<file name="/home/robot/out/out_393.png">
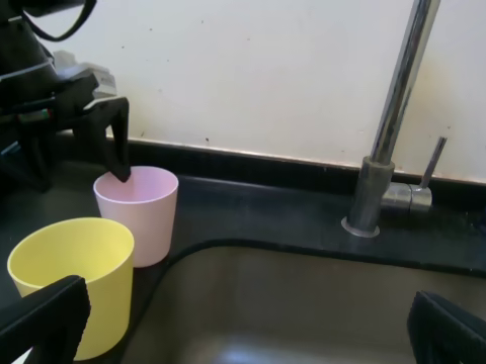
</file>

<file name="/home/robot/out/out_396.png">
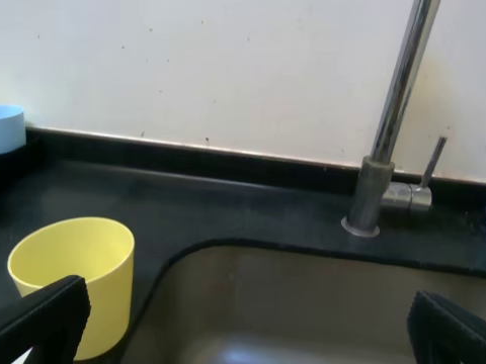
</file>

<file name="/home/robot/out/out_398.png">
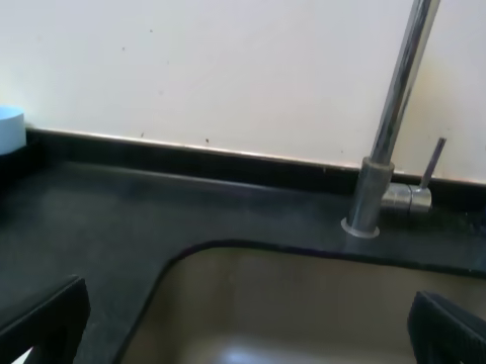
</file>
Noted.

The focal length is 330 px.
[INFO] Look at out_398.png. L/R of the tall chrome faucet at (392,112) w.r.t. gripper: right
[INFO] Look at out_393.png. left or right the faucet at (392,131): right
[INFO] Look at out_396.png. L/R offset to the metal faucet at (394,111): 0.163 meters to the right
